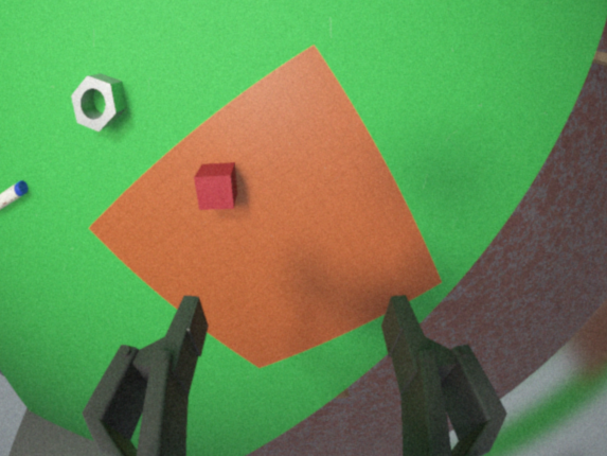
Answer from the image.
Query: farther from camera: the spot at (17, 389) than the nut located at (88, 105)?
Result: Yes.
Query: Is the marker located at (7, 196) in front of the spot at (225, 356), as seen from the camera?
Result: Yes.
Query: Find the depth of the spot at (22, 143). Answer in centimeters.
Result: Roughly 18.9 centimeters.
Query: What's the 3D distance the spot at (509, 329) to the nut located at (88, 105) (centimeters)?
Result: Roughly 288.3 centimeters.
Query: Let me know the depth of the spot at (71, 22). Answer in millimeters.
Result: Roughly 144 millimeters.
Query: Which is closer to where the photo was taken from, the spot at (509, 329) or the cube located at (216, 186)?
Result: The cube located at (216, 186).
